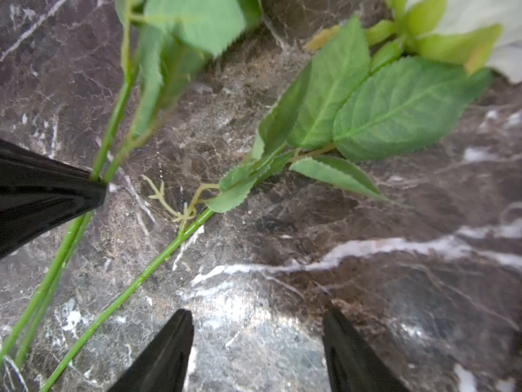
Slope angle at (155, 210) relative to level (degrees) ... 0
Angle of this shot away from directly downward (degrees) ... 17
